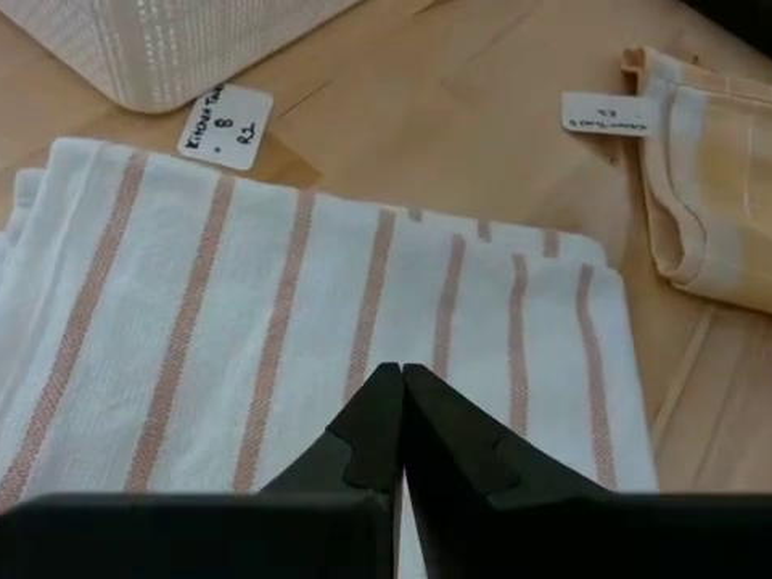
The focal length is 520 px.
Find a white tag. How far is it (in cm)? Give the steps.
Pixel: (224, 131)
Edges: (190, 114), (263, 135)
Apparent span = √((263 - 190)² + (135 - 114)²) = 76 px
True span ≈ 3.6 cm
Distance = focal length × true span / apparent span = 520 × 3.6 / 76 = 24.6 cm
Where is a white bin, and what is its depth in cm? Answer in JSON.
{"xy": [155, 49], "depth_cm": 20.7}
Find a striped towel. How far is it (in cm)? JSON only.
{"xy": [198, 298], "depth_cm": 20.5}
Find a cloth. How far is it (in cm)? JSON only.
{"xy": [756, 250], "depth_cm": 25.3}
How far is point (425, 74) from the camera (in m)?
0.297
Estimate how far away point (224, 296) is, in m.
0.208
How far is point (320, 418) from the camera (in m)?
0.192
